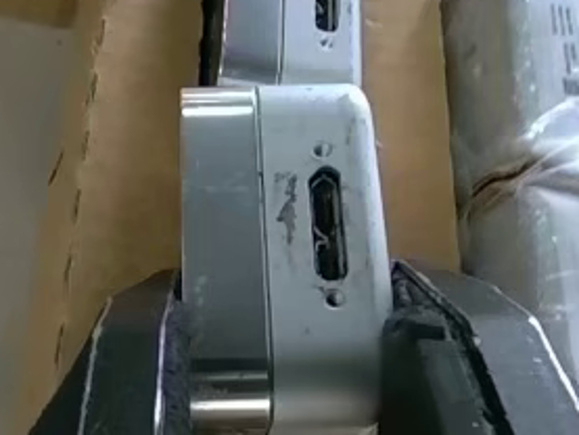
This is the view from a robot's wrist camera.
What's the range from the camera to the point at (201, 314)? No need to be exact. 0.09 m from the camera.
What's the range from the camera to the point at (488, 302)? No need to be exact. 0.08 m from the camera.
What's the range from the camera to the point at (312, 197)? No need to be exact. 0.09 m from the camera.
